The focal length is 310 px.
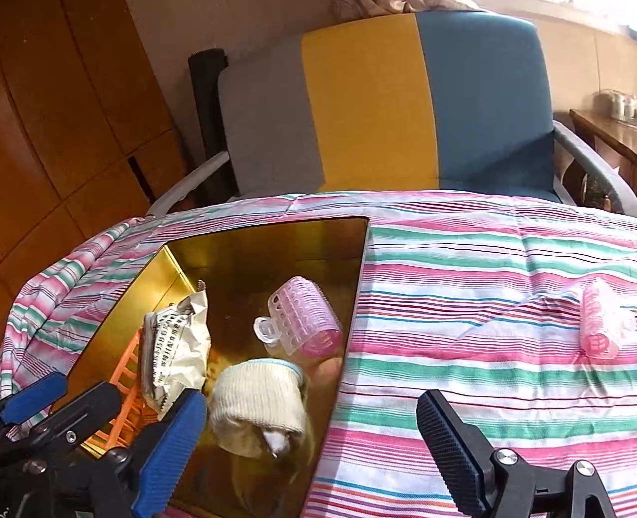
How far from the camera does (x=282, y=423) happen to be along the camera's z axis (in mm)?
149

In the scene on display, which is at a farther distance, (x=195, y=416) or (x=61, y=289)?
(x=61, y=289)

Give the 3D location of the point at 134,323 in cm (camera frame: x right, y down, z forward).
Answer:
(-22.0, 6.9, 31.4)

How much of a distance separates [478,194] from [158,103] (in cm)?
155.5

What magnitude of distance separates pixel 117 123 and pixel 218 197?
628mm

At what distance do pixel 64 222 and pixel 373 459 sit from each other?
1292 mm

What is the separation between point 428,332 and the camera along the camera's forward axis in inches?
9.12

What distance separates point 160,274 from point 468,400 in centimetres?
36.9

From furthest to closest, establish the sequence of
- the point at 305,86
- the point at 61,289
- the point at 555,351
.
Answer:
1. the point at 305,86
2. the point at 61,289
3. the point at 555,351

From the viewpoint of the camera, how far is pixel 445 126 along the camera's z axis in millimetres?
776

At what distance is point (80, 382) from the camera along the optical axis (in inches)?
9.00

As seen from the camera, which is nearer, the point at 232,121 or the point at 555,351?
the point at 555,351

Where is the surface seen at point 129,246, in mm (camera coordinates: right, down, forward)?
(-419, -42, 595)

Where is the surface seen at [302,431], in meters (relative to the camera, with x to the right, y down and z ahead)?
(-0.008, 0.095, 0.152)

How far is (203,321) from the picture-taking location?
0.226 metres

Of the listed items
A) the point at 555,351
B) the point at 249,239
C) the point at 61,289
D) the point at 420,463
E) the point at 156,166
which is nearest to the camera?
the point at 420,463

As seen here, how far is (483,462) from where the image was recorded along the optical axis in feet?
0.199

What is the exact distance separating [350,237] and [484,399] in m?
0.196

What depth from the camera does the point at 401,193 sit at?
0.424 meters

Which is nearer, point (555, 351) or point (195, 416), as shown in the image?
point (195, 416)

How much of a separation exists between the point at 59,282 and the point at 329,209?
0.607m

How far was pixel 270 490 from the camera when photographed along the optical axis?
15.6 centimetres

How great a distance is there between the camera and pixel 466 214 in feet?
1.138
